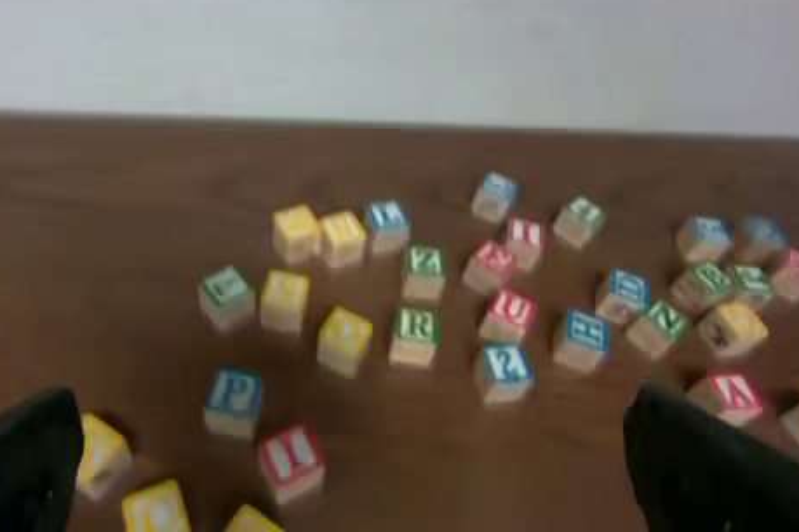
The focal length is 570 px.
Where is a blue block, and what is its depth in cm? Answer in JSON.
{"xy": [237, 385], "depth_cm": 35.3}
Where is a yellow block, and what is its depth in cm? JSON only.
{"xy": [154, 506], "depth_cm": 30.1}
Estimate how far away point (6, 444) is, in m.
0.077
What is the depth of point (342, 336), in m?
0.387
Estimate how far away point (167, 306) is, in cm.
42.0
